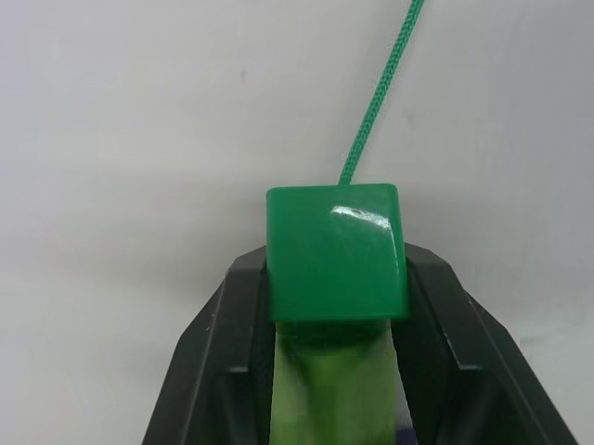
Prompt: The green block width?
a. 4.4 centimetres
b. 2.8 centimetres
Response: b

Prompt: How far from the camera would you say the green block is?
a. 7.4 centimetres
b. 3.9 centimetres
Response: a

